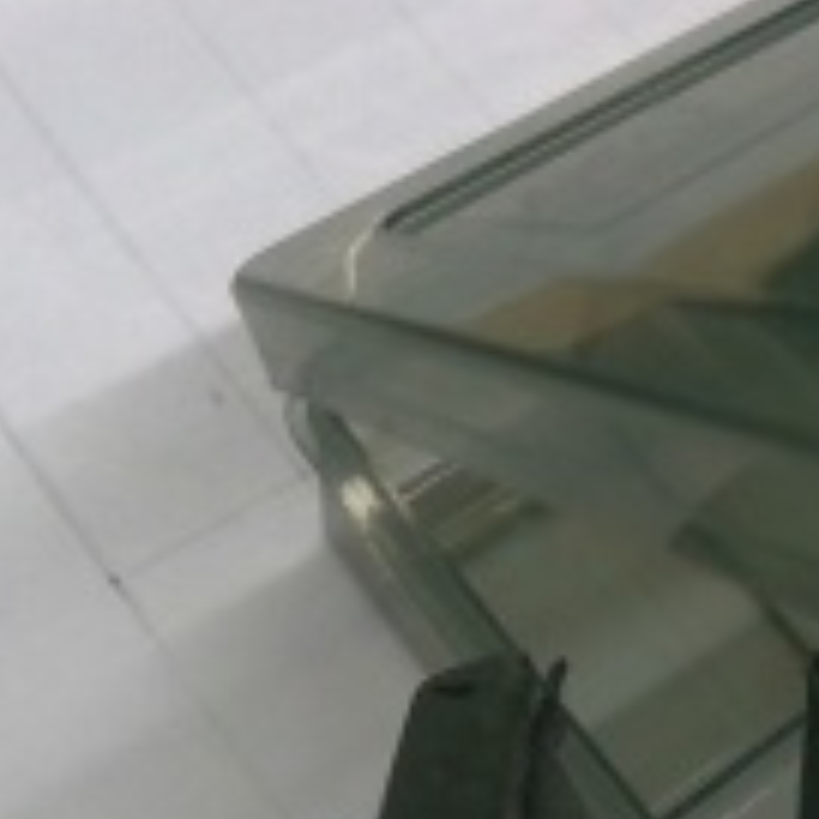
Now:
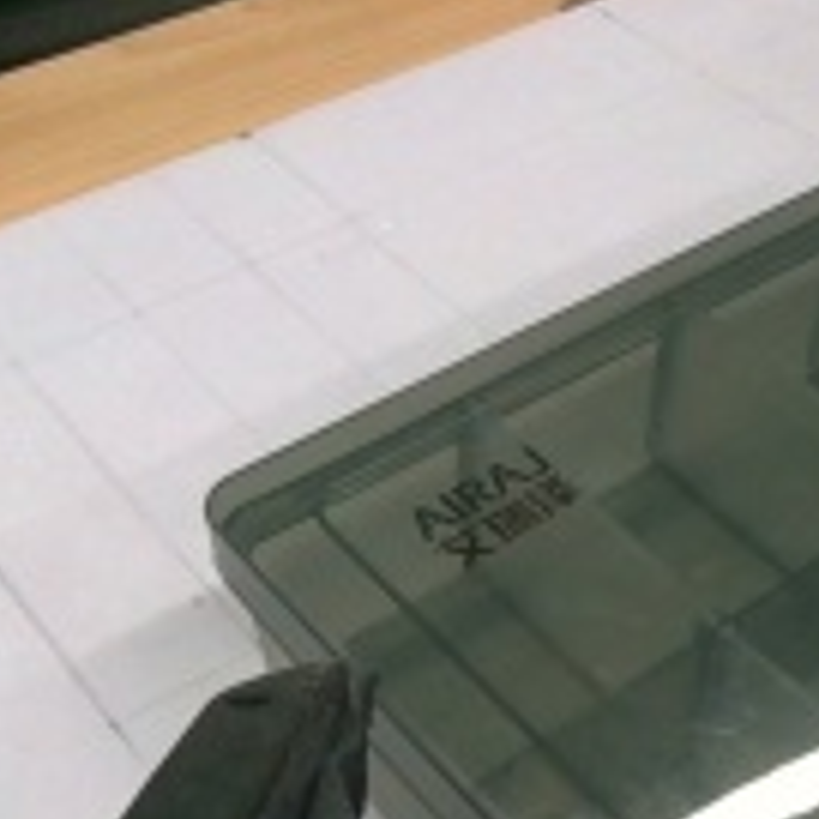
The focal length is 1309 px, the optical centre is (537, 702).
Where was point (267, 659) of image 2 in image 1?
[326, 509]
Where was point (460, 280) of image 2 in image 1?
out of view
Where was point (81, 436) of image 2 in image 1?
[35, 114]
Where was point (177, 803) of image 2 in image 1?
on the gripper
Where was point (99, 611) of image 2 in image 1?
[83, 403]
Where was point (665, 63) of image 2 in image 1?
out of view
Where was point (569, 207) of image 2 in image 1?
out of view
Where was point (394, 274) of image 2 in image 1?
out of view
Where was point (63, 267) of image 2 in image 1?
out of view
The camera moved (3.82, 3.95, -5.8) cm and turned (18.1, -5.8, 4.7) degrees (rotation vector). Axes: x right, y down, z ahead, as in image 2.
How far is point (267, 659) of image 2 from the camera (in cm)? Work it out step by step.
In image 1: (326, 509)
Lens distortion: small
With the camera's turn undone = (326, 509) rotated by (-18.1, 5.8, -4.7) degrees = (462, 938)
Shift in y = 938 - 659 = 279 px
Pixels from centre = 938 - 702 = 236 px
Depth = (focal length · move down - pixels from centre · move ahead) / shift = (1309 · 3.95 - 236 · (-5.8)) / 279 = (5170.55 - (-1368.8)) / 279 = 6539.35 / 279 = 23.4 cm
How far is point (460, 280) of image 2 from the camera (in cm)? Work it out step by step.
In image 1: out of view, so can't triangulate
Estimated depth ≈ 31.2 cm
